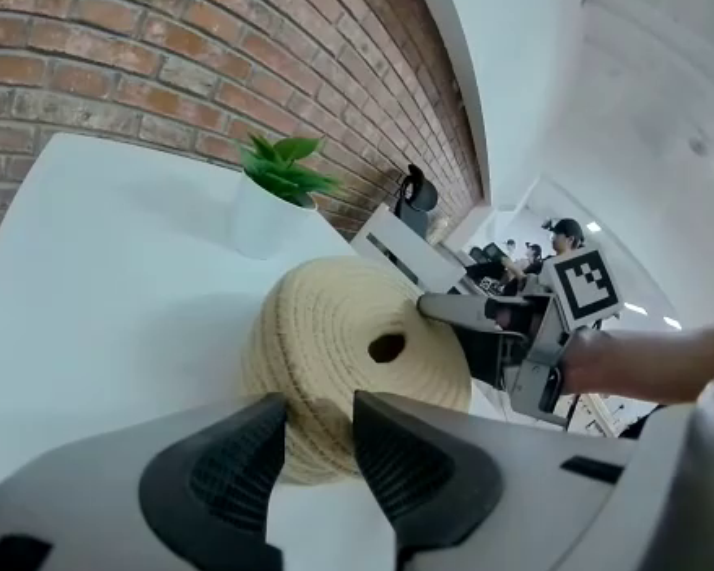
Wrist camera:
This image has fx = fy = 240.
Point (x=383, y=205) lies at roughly 85.1 centimetres from the camera.
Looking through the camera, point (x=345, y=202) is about 98.0 centimetres away.
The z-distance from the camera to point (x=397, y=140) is 90.8 centimetres.
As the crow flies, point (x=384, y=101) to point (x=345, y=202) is 41.2 centimetres.
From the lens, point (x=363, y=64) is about 54.5 centimetres away.
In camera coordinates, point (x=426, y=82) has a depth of 75.4 centimetres.
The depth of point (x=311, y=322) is 13.5 centimetres.
